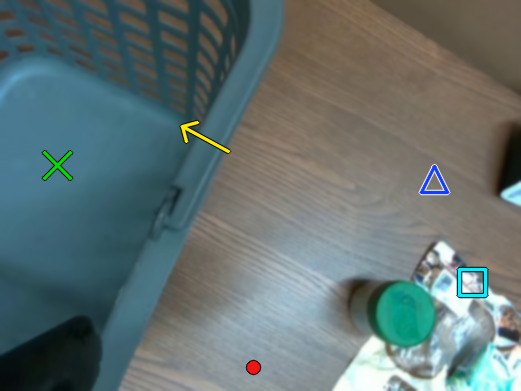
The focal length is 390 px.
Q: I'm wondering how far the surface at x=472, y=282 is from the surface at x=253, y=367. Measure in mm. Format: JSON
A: {"value_mm": 287}
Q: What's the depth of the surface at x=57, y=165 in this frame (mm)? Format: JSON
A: {"value_mm": 448}
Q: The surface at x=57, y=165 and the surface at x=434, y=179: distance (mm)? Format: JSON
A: {"value_mm": 459}
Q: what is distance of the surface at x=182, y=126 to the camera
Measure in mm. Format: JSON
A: {"value_mm": 463}
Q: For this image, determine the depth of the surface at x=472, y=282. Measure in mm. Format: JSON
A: {"value_mm": 466}
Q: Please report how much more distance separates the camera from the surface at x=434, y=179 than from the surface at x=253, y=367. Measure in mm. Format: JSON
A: {"value_mm": 68}
